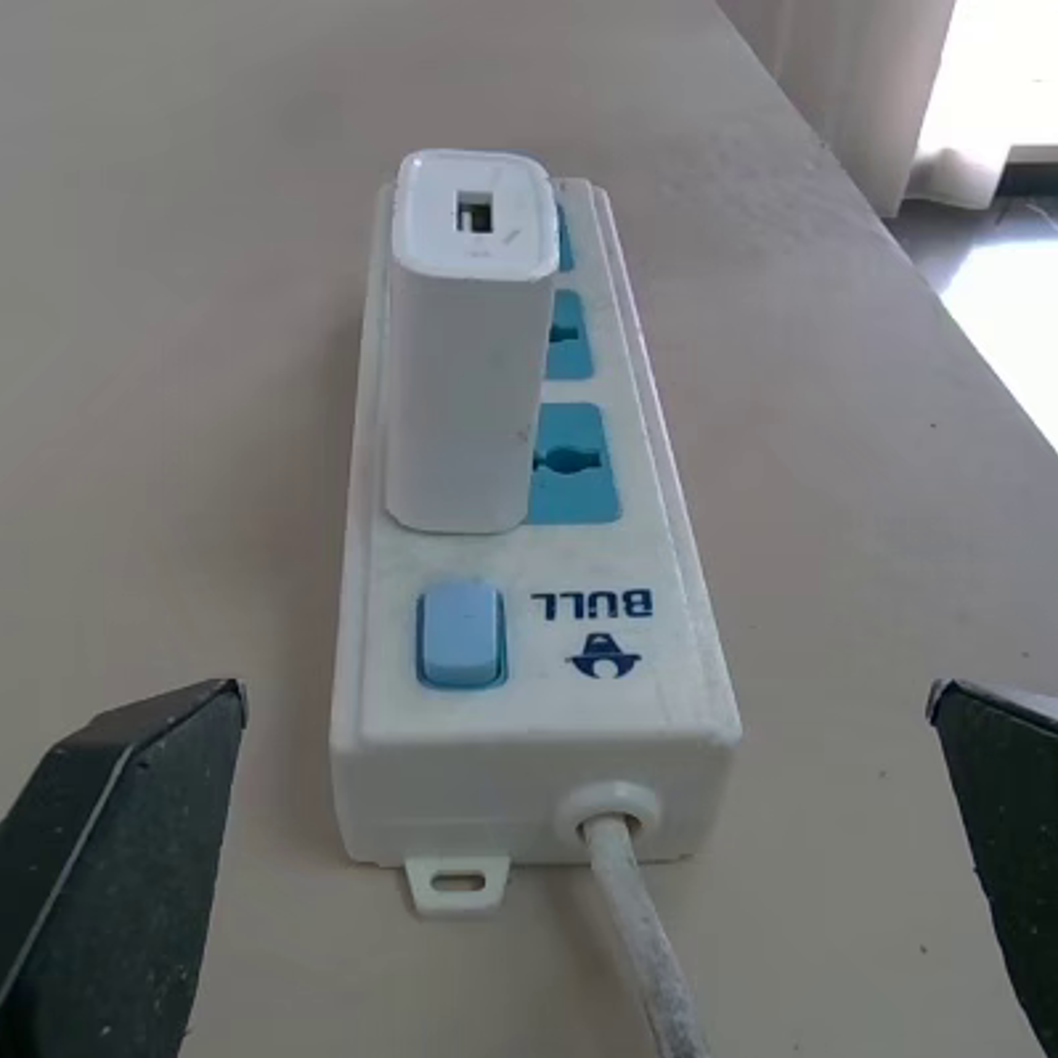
width (the charger): 2 centimeters
the charger major axis length: 6 centimeters
lens-to-blue switch distance: 15 centimeters
